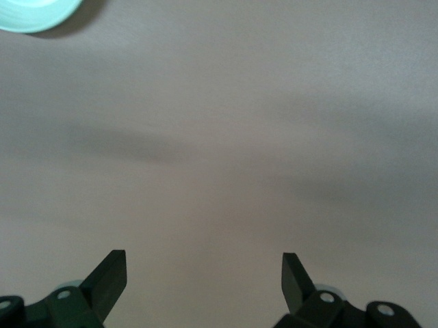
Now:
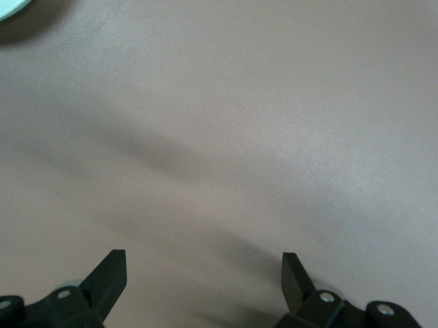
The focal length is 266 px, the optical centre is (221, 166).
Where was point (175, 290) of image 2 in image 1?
[264, 176]
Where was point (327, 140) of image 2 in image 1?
out of view
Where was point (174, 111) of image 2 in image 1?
[219, 25]
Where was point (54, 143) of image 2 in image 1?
[140, 87]
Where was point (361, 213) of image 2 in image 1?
[414, 56]
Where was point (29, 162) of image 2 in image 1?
[129, 107]
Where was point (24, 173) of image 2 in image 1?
[128, 117]
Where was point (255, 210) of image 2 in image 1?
[311, 87]
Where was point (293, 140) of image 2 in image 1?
[326, 10]
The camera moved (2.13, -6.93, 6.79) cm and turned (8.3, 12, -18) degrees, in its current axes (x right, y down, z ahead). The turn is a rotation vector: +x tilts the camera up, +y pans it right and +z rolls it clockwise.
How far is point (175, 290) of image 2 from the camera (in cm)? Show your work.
Same point in image 1: (264, 176)
Lens distortion: small
Corrected for the turn = (264, 176) rotated by (-8.3, -12, 18) degrees = (198, 219)
Shift in y = 219 − 290 = -71 px
Pixels from centre = 219 − 166 = 53 px
Depth = (focal length × move down − pixels from centre × move ahead) / shift = (266 × (-6.93) − 53 × 6.79) / (-71) = (-1843.38 − 359.87) / (-71) = -2203.25 / (-71) = 31.0 cm
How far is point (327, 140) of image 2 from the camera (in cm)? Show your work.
Same point in image 1: out of view, so can't triangulate
Depth by eye ≈ 27.7 cm
